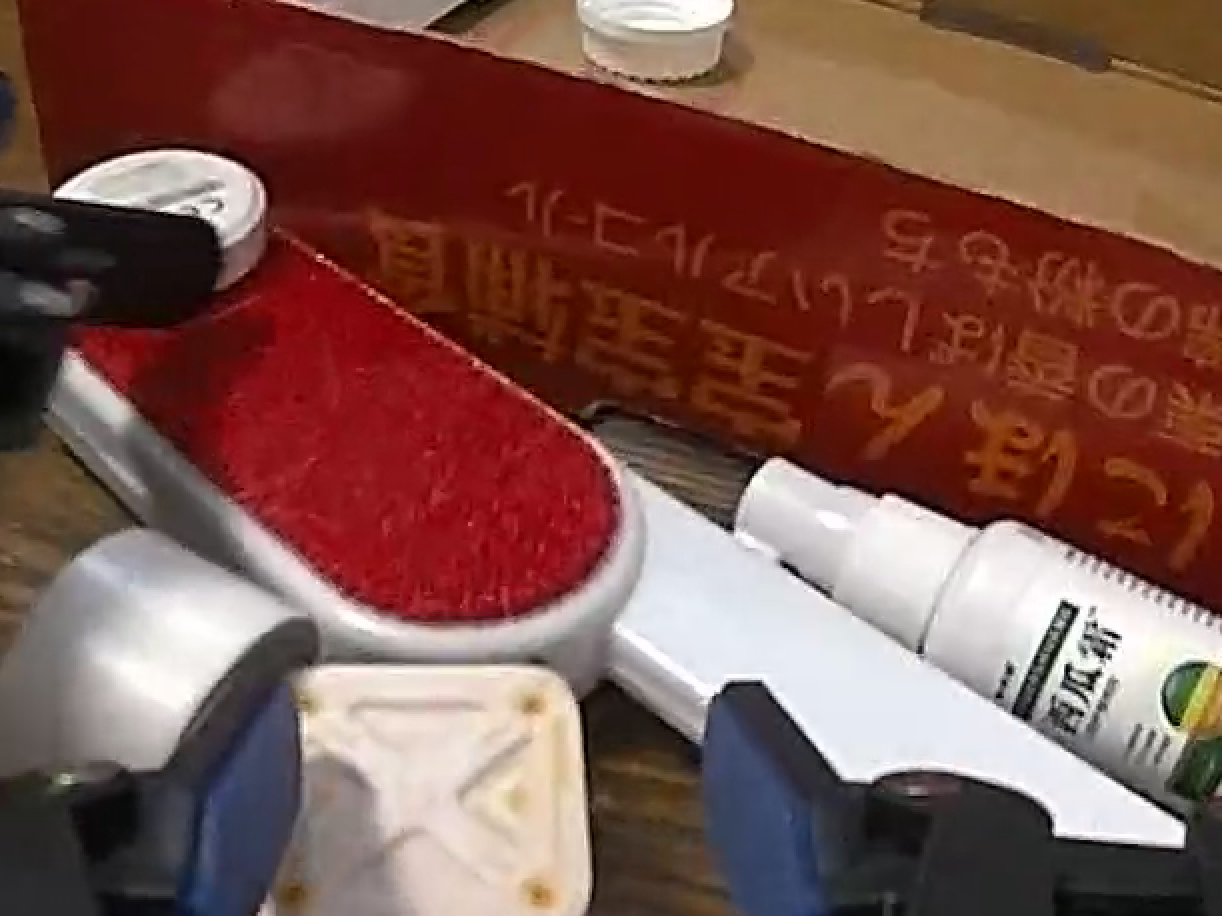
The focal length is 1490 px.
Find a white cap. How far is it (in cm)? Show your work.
Location: (659, 23)
Edge pixels: (579, 25), (731, 25)
Size in pixels = 731 - 579 = 152 px
True size ~ 3.9 cm
Depth = focal length * true size / size in pixels = 1490 * 3.9 / 152 = 38.2 cm
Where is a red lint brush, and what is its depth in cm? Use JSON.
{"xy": [373, 463], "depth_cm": 22.1}
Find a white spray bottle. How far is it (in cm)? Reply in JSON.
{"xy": [1053, 623], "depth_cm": 19.8}
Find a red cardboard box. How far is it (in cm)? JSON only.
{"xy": [903, 323], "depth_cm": 22.3}
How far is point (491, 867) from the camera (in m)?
0.160
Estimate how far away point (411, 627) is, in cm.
19.7
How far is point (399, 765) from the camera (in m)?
0.171
